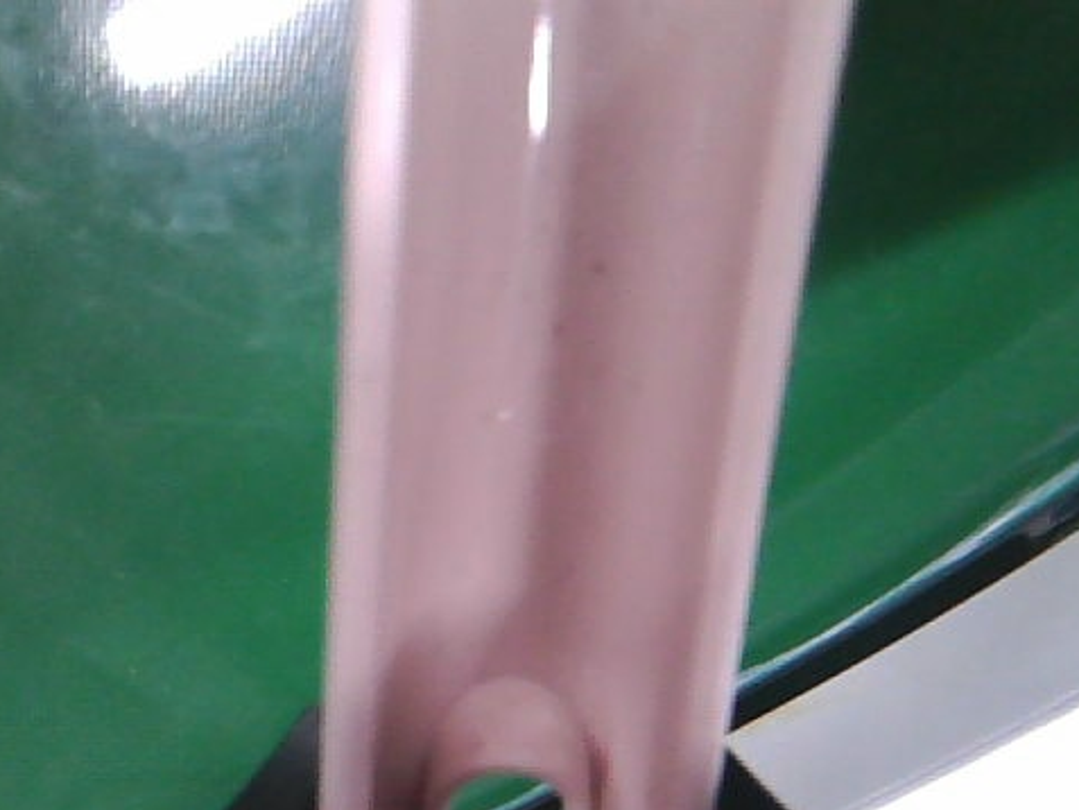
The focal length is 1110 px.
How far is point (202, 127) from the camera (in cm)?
17.0
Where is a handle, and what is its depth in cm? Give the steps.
Location: (568, 453)
Endpoints: (334, 530), (756, 551)
Size in the image = √((756 - 334)² + (551 - 530)²) = 423 px
Physical size ≈ 3.4 cm
Depth = focal length · physical size / size in the image = 1110 · 3.4 / 423 = 8.9 cm
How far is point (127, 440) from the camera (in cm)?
20.9
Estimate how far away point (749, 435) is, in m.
0.09
